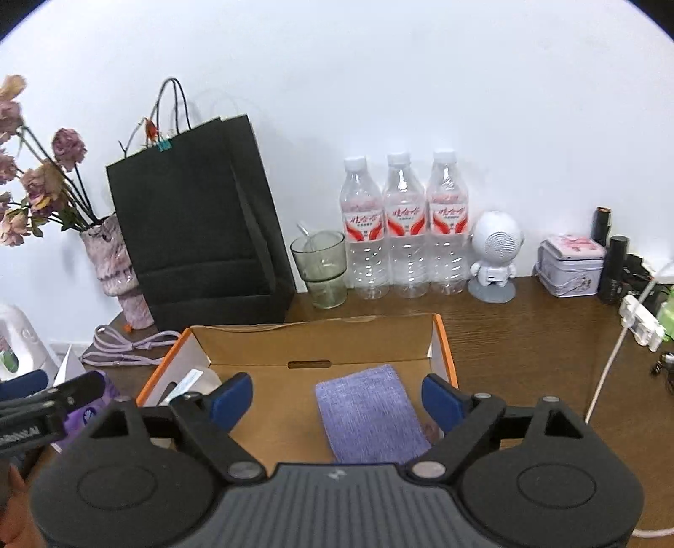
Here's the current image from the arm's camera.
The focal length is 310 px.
Input: Where in the image can you see the black paper bag?
Output: column 198, row 224
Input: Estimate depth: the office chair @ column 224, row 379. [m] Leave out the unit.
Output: no office chair in this image
Input: Can you see the pale label?
Output: yes
Input: How far away from the viewer does the white robot speaker @ column 495, row 257 sit? [m] Leave out the unit.
Output: 0.426
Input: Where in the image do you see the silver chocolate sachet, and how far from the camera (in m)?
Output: not found
